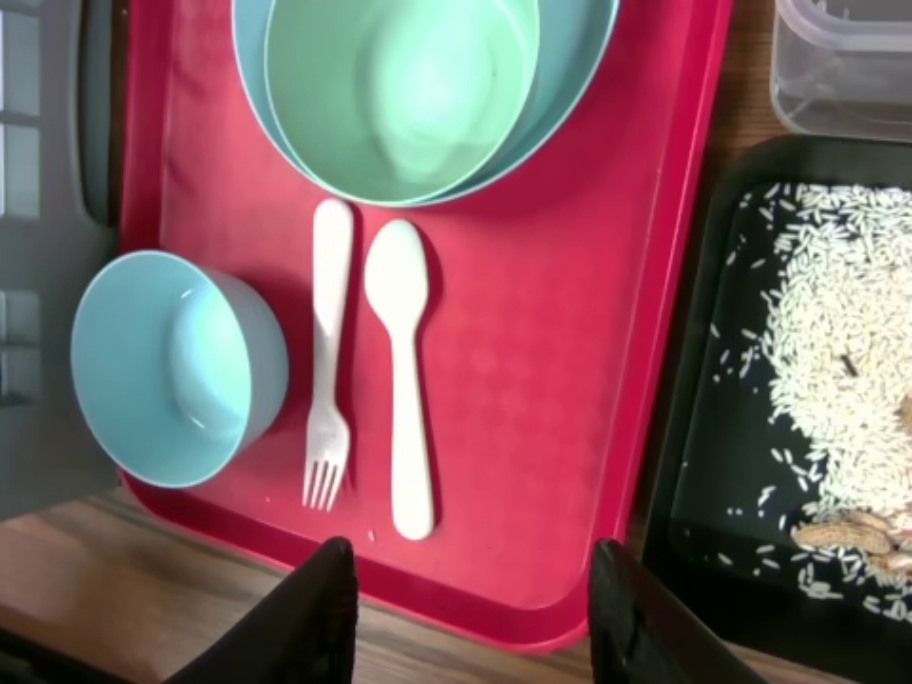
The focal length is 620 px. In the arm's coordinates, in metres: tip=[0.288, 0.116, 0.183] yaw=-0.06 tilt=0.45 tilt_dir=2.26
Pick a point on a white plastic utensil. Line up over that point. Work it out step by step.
White plastic utensil: at (394, 276)
Spot straight below the gripper: (607, 379)
Gap right in the picture ≈ -0.101 m
Gap up in the picture ≈ 0.045 m
Picture right, in the arm's axes = (cos(yaw), sin(yaw)) = (cos(-0.06), sin(-0.06)) = (0.998, -0.060)
Picture up, in the arm's axes = (-sin(yaw), cos(yaw)) = (0.060, 0.998)
Move = gap right * picture right + gap up * picture up = -0.101 * (0.998, -0.060) + 0.045 * (0.060, 0.998) = (-0.098, 0.051) m
New position = tip + move = (0.288, 0.116) + (-0.098, 0.051) = (0.190, 0.167) m
Length of the move = sqrt((-0.098)^2 + 0.051^2) = 0.110 m
Lined up before the move (within 0.02 m)? 0.110 >= 0.02, so no
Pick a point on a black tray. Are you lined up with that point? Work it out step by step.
Black tray: at (833, 637)
Spot straight below the gripper: (607, 379)
Gap right in the picture ≈ 0.092 m
Gap up in the picture ≈ -0.096 m
Picture right, in the arm's axes = (cos(yaw), sin(yaw)) = (cos(-0.06), sin(-0.06)) = (0.998, -0.060)
Picture up, in the arm's axes = (-sin(yaw), cos(yaw)) = (0.060, 0.998)
Move = gap right * picture right + gap up * picture up = 0.092 * (0.998, -0.060) + (-0.096) * (0.060, 0.998) = (0.086, -0.101) m
New position = tip + move = (0.288, 0.116) + (0.086, -0.101) = (0.374, 0.015) m
Length of the move = sqrt(0.086^2 + (-0.101)^2) = 0.133 m
Lined up (within 0.02 m)? 0.133 >= 0.02, so no
